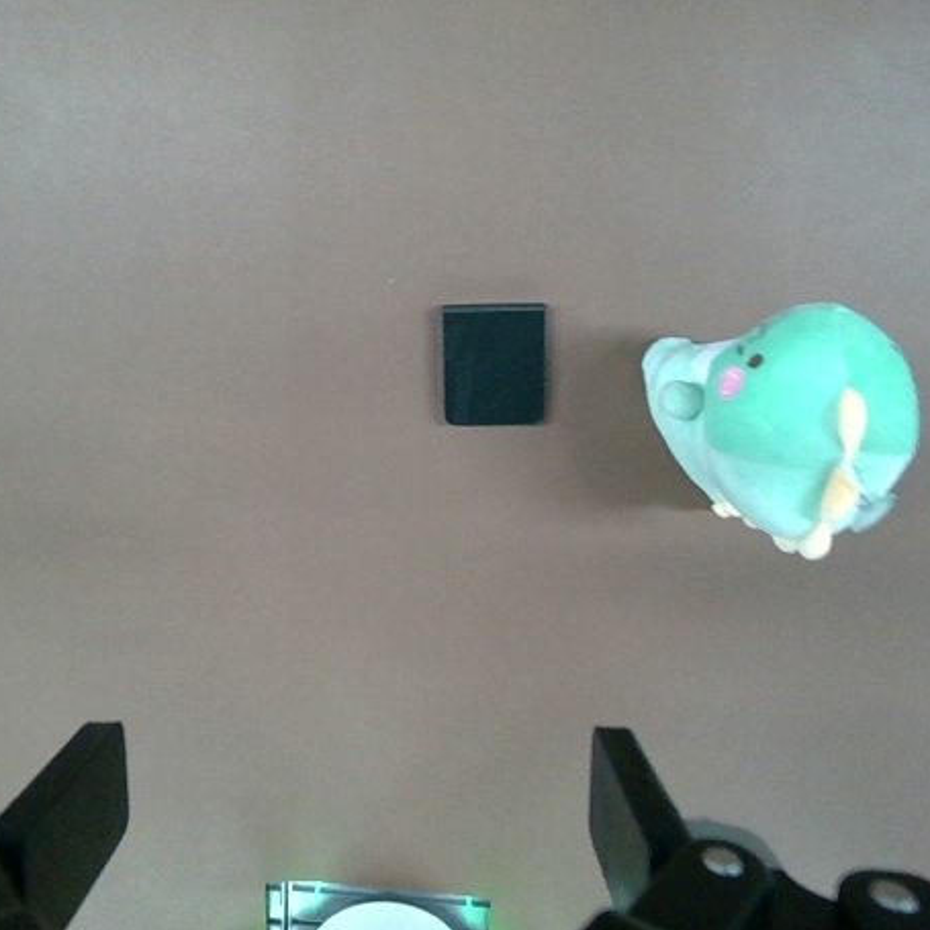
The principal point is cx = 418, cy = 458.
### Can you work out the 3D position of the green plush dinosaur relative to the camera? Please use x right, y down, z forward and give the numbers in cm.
[18.1, -1.7, 38.8]

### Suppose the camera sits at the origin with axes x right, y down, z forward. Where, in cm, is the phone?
[5.5, -6.7, 56.2]

